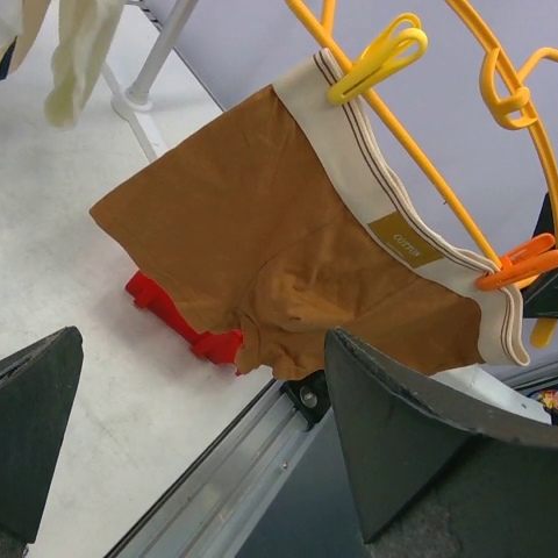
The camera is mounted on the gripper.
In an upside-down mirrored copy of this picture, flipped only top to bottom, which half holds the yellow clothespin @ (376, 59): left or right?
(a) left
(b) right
(b) right
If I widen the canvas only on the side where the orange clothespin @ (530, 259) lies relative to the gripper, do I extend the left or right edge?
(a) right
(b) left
(a) right
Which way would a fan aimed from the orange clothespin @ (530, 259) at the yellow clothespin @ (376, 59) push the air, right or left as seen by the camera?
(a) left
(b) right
(a) left
